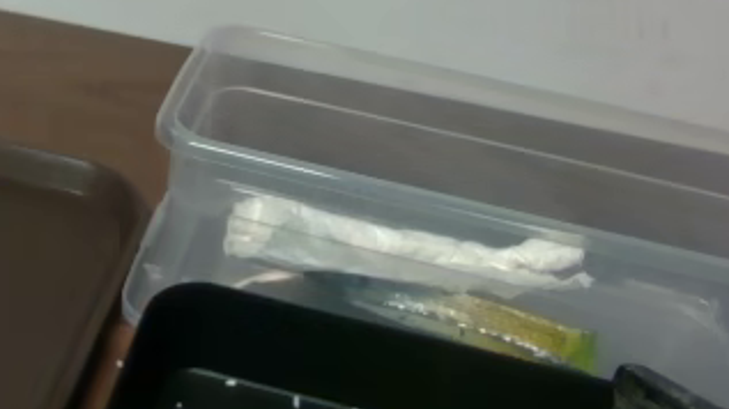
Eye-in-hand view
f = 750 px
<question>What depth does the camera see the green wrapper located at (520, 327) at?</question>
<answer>13.9in</answer>
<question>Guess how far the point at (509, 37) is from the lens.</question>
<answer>24.4in</answer>
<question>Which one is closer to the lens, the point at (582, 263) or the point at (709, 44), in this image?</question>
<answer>the point at (582, 263)</answer>
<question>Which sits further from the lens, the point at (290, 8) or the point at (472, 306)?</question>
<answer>the point at (290, 8)</answer>
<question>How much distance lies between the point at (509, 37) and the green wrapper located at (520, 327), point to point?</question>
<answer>12.9in</answer>
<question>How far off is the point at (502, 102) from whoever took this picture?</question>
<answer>15.8in</answer>
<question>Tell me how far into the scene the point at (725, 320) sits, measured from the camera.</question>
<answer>16.8in</answer>
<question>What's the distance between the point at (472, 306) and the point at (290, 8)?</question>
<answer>13.1in</answer>
